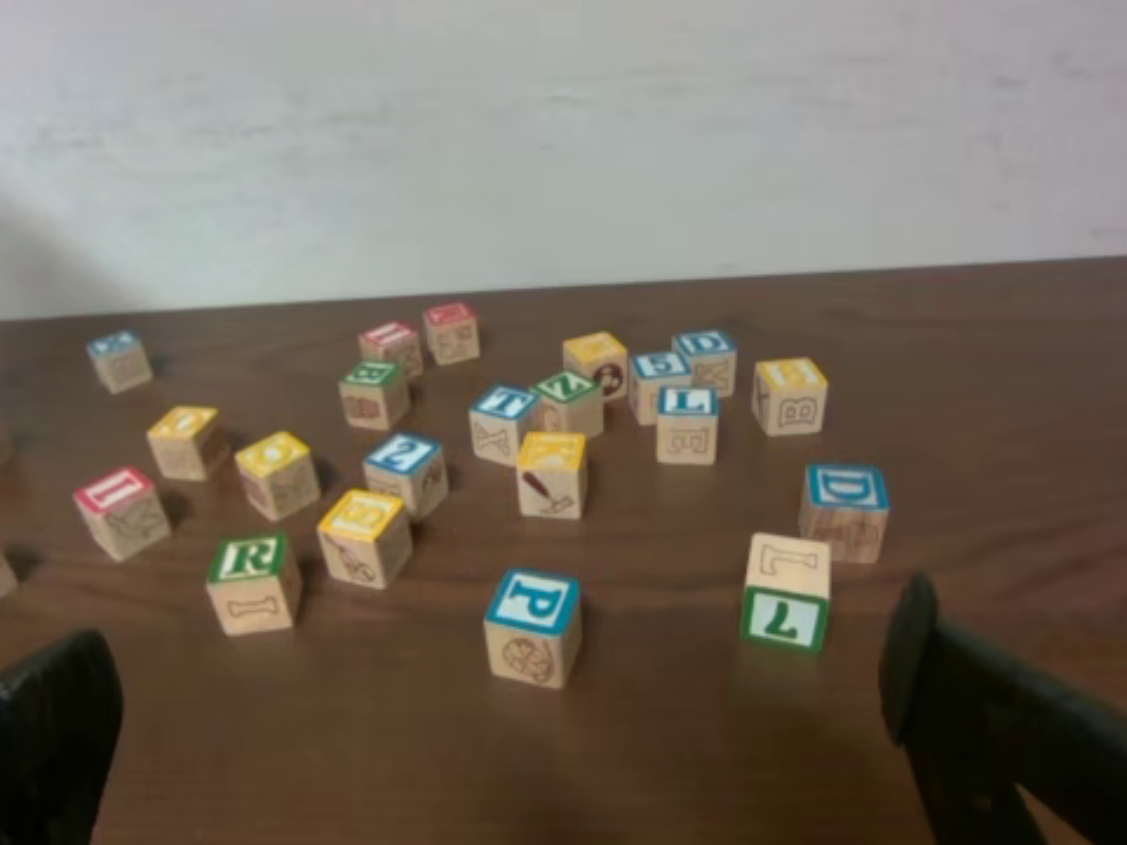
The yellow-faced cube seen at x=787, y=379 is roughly thirty-six millimetres across.
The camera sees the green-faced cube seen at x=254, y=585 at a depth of three hundred fifteen millimetres.
